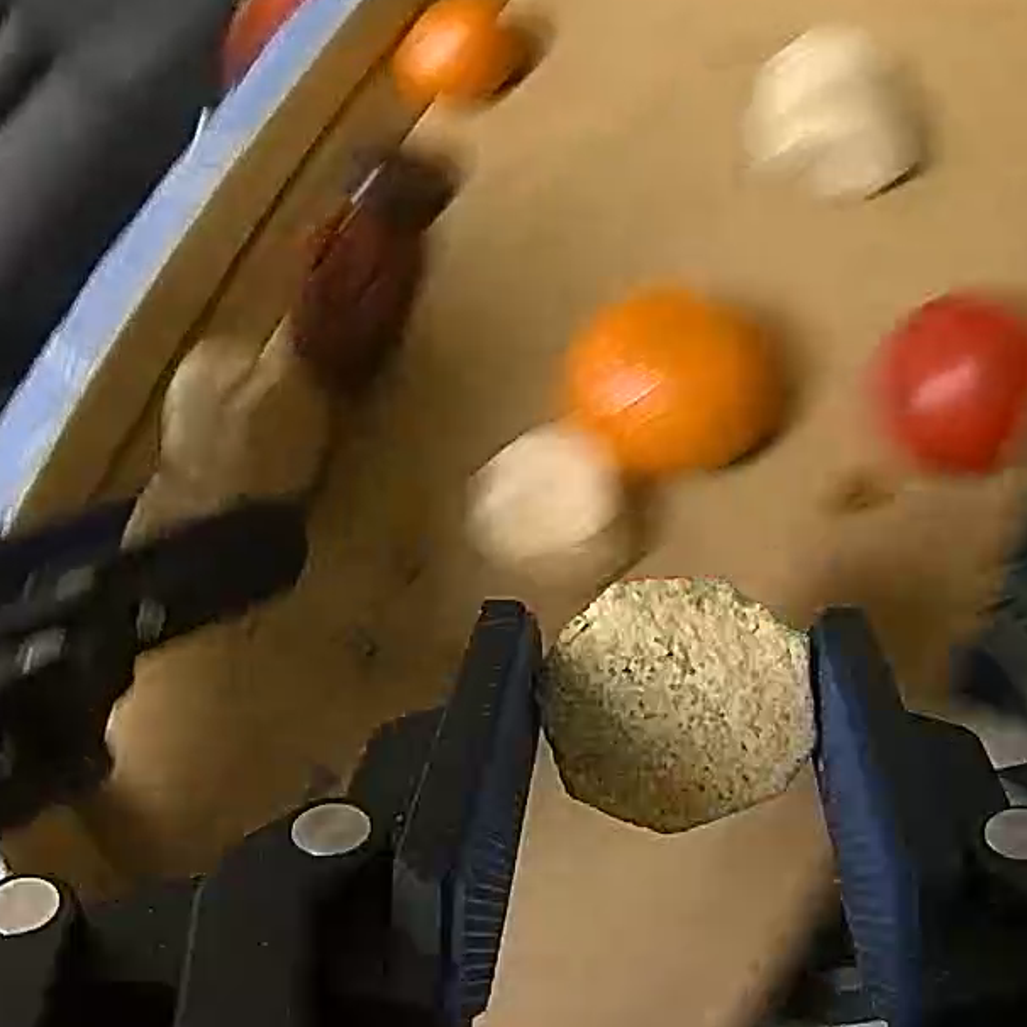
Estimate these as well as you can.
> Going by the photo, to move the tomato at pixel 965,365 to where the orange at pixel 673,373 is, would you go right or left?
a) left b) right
a
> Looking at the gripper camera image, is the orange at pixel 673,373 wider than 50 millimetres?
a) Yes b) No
b
